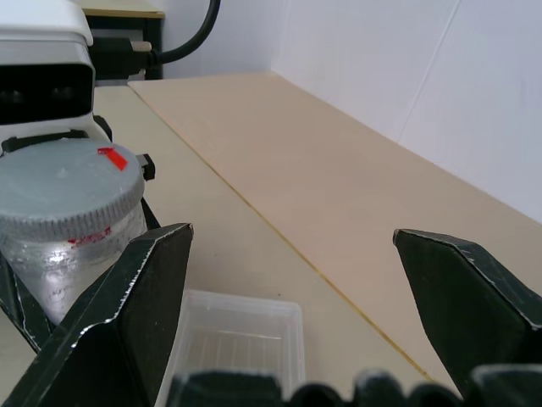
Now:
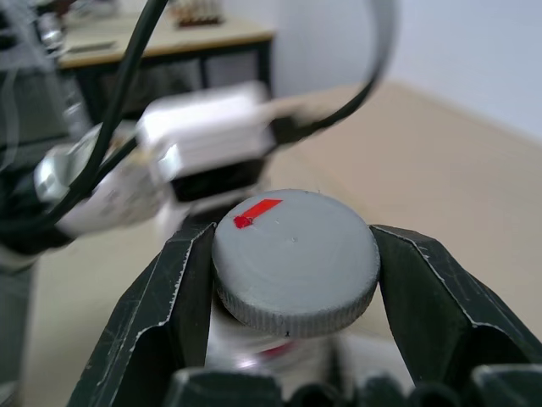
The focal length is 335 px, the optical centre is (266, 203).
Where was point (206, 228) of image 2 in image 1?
on the gripper
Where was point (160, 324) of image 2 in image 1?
on the gripper
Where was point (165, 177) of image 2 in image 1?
out of view
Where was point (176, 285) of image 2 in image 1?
on the gripper
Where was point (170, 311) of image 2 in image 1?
on the gripper
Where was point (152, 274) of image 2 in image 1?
on the gripper
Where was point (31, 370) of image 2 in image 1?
out of view
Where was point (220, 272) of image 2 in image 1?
on the gripper
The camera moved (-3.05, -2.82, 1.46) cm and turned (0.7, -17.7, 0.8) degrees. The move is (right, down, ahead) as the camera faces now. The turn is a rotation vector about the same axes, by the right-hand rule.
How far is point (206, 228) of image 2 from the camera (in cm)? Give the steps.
Same point in image 1: it moves with the camera, so can't triangulate
Estimated depth ~ 9.1 cm
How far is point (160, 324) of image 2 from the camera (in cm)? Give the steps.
Same point in image 1: it moves with the camera, so can't triangulate
Estimated depth ~ 5.9 cm
